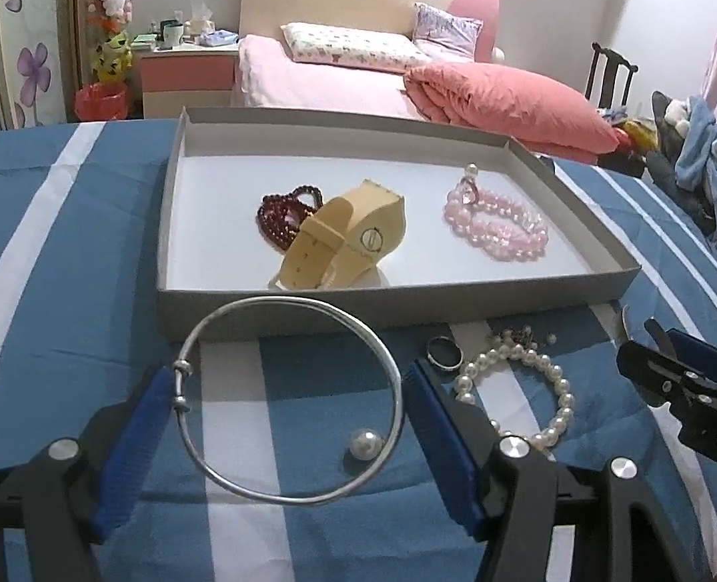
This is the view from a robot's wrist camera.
the loose pearl earring at column 363, row 443 distance from lens - 15.4 cm
the grey tray at column 491, row 308 camera depth - 22.2 cm
nearest to cam (point column 399, row 353|point column 161, row 107) - point column 399, row 353
deeper of point column 149, row 327 and point column 415, row 565 - point column 149, row 327
Euclidean the grey tray at column 491, row 308–the loose pearl earring at column 363, row 443 - 11.0 cm
deeper object, point column 195, row 35 vs point column 283, row 446 - point column 195, row 35
point column 621, row 354 z distance from camera - 17.6 cm
